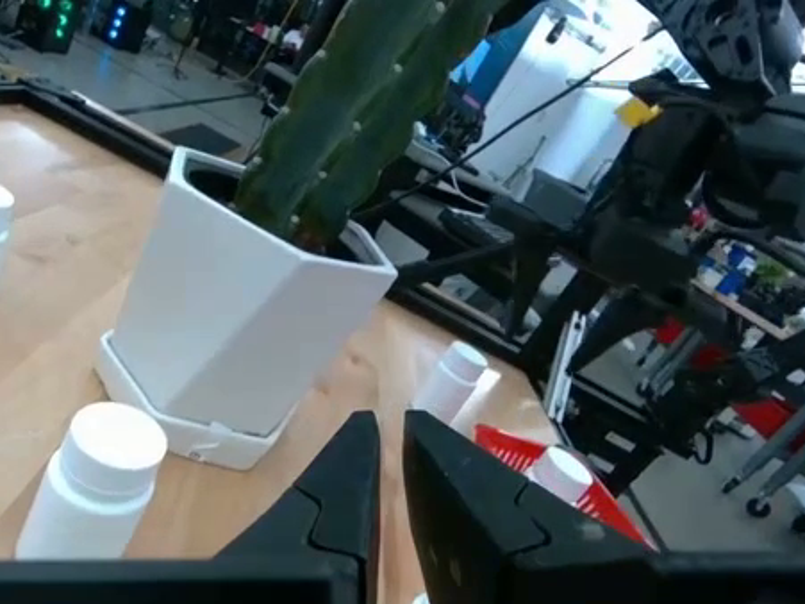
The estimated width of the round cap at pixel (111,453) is 3 cm.
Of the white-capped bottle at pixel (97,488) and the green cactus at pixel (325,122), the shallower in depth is the white-capped bottle.
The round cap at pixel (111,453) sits 20 cm from the camera.
